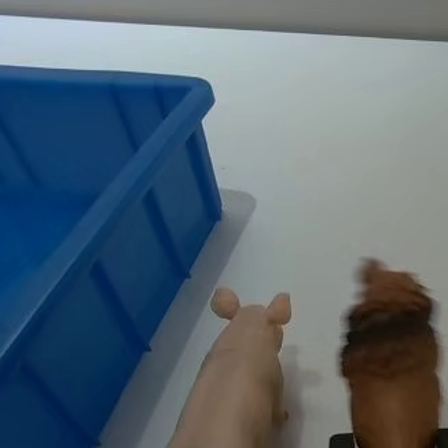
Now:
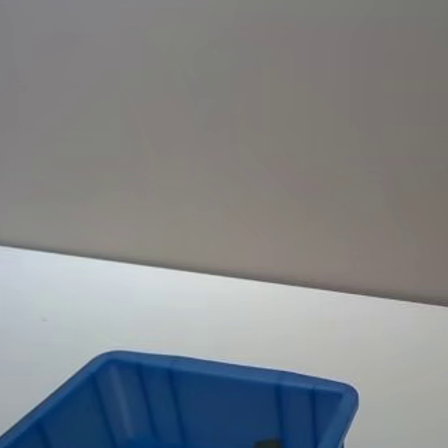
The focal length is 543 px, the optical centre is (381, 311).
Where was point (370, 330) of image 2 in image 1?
[270, 65]
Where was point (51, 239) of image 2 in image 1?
out of view
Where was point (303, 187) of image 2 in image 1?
out of view
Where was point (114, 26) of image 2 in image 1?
out of view
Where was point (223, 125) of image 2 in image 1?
out of view
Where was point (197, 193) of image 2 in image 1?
out of view
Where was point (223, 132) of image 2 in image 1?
out of view
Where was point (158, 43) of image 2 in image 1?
out of view
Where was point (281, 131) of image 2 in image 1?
out of view
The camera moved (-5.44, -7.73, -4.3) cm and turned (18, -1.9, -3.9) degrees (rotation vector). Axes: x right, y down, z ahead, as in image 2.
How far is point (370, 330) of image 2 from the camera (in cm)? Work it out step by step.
In image 1: (270, 65)
Lens distortion: small
With the camera's turn undone = (270, 65) rotated by (-18, 1.9, 3.9) degrees = (307, 245)
Disparity in y = 245 - 330 = -85 px
Pixels from centre = 245 - 311 = -66 px
Depth = (focal length * move down - pixels from centre * move ahead) / disparity = (543 * (-7.73) - (-66) * (-4.3)) / (-85) = (-4197.39 - 283.8) / (-85) = -4481.19 / (-85) = 52.7 cm
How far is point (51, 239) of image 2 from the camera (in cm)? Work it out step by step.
In image 1: out of view, so can't triangulate
Depth by eye: about 64.5 cm
